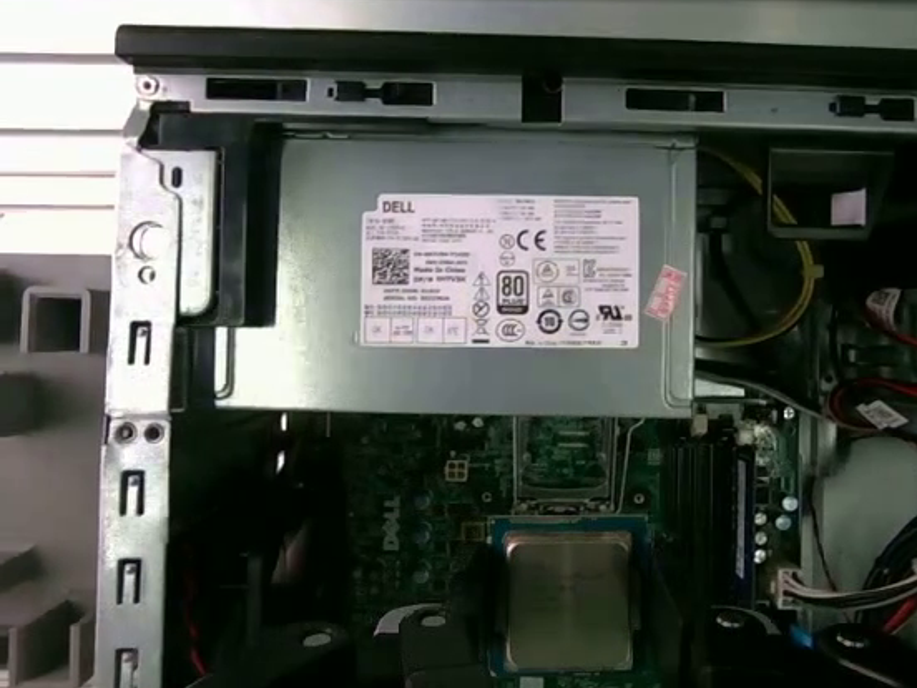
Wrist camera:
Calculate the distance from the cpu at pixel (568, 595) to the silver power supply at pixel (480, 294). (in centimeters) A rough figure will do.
8 cm
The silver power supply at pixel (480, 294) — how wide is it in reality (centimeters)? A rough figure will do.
8 cm
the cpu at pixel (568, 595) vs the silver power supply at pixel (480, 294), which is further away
the silver power supply
